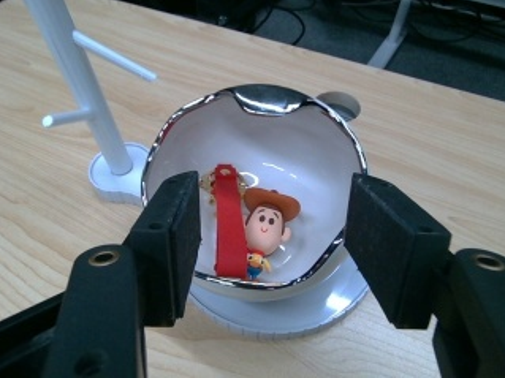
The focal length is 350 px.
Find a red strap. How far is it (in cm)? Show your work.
Location: (228, 219)
Edge pixels: (217, 222), (243, 221)
Span in the image = √((243 − 217)² + (222 − 221)²) = 26 px
Real span ≈ 1.6 cm
Distance from the camera = focal length × real span ÷ span in the image = 350 × 1.6 ÷ 26 = 21.5 cm
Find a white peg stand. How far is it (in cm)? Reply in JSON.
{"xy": [73, 70], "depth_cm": 22.0}
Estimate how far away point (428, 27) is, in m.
1.605
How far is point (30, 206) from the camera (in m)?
0.302
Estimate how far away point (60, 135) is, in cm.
35.4
